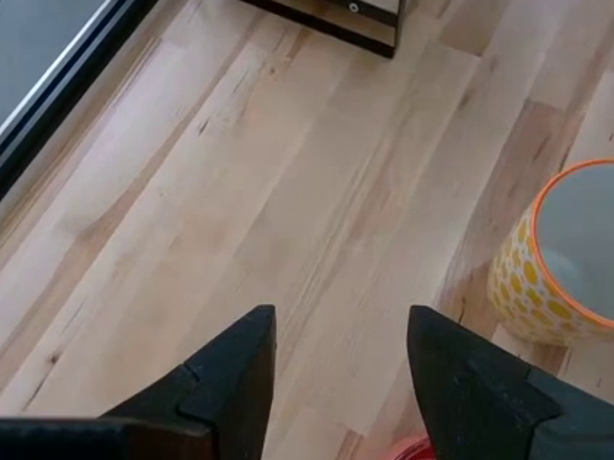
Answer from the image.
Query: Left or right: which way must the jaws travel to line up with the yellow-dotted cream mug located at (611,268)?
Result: Should be right.
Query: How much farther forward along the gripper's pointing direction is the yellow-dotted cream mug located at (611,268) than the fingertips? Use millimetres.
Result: Around 160 millimetres forward.
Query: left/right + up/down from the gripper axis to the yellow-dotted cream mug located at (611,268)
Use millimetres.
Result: Move 170 millimetres right and 52 millimetres down.
